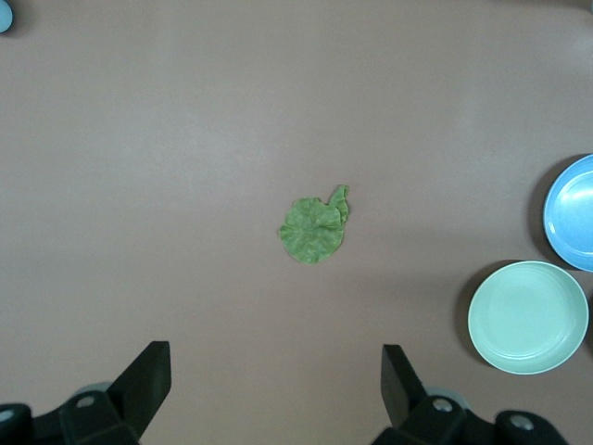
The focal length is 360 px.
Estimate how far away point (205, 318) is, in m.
0.647
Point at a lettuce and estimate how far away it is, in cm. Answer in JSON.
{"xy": [312, 230], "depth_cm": 61.7}
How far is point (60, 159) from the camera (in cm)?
62.8
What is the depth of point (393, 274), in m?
0.625
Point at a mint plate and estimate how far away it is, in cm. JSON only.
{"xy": [528, 317], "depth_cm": 61.6}
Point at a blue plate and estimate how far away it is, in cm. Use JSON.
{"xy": [574, 213], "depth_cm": 59.4}
